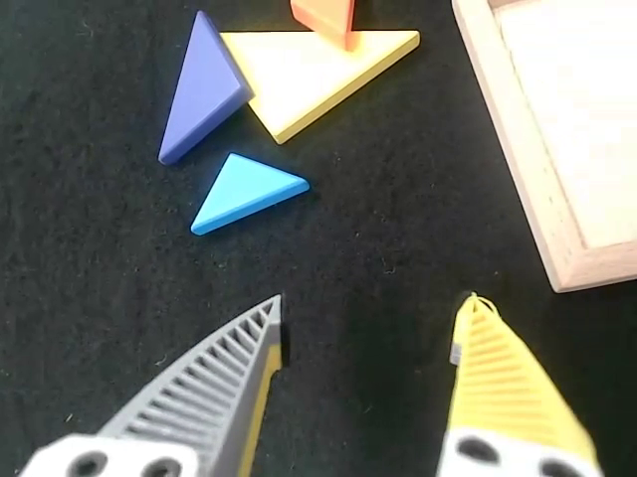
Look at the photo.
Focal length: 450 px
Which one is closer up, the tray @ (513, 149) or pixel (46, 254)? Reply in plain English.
the tray @ (513, 149)
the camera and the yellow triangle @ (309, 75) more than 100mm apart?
yes
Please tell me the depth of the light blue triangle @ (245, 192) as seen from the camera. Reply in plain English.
Estimated at 171mm.
